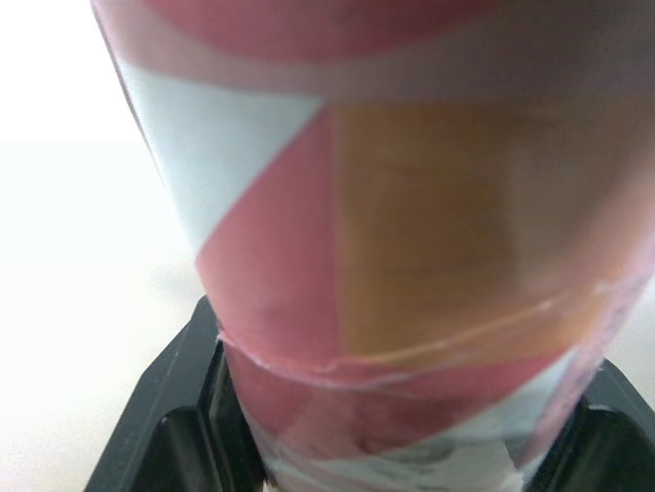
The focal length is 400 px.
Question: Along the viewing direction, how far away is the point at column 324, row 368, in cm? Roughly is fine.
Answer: approx. 6 cm

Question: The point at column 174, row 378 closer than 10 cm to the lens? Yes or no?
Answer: yes

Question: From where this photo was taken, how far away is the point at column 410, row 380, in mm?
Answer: approx. 59 mm

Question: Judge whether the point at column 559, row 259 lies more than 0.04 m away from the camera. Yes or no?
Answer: yes

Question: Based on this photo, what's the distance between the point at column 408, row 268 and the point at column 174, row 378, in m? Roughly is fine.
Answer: approx. 0.04 m

